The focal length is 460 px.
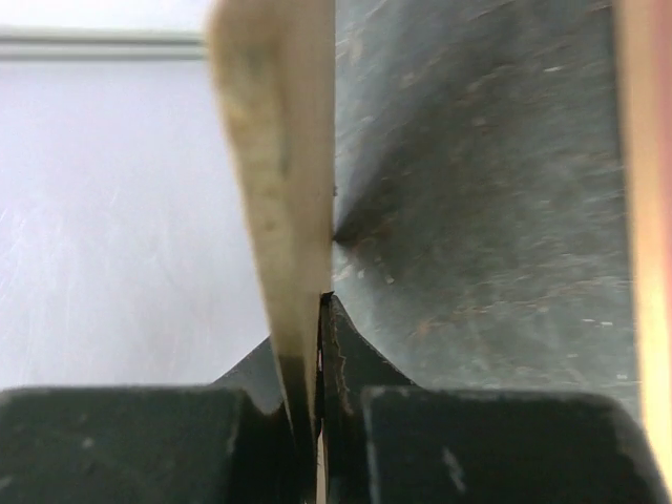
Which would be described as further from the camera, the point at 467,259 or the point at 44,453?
the point at 467,259

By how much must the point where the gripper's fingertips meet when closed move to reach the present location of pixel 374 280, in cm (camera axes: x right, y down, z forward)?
(4.6, 1.2, 31.6)

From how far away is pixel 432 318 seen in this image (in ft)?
1.328

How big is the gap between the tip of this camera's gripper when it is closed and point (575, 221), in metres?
0.201

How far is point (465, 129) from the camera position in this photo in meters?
0.331

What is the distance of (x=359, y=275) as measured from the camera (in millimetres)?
486

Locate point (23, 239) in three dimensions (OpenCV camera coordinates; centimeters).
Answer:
(-38.6, -1.5, 54.3)

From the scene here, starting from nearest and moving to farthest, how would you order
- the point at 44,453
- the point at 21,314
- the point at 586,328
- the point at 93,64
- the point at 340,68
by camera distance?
the point at 44,453 → the point at 586,328 → the point at 340,68 → the point at 21,314 → the point at 93,64

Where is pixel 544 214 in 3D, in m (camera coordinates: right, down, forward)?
(0.133, -0.024, 0.293)

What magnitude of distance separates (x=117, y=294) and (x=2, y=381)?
16.3 centimetres

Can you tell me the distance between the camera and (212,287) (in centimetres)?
66.8

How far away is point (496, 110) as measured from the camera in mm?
306

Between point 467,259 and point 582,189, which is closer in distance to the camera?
point 582,189

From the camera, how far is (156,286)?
2.053 ft

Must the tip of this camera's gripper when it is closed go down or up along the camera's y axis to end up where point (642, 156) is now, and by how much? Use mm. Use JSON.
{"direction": "up", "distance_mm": 63}

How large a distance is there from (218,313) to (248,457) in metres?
0.659

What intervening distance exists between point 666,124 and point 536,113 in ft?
0.254

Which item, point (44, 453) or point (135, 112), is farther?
point (135, 112)

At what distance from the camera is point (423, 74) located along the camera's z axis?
35.2 cm

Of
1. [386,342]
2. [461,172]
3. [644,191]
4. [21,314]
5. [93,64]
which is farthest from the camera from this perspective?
[93,64]

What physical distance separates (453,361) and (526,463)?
0.383 m

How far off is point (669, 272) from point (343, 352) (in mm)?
210

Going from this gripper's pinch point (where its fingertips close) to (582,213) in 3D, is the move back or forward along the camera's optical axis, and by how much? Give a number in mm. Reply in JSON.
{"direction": "forward", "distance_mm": 123}

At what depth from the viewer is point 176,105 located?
25.27 inches

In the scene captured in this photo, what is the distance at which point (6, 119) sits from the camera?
534 mm

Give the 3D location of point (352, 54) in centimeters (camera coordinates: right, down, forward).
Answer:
(1.5, -18.2, 41.7)

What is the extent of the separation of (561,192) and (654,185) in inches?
2.43
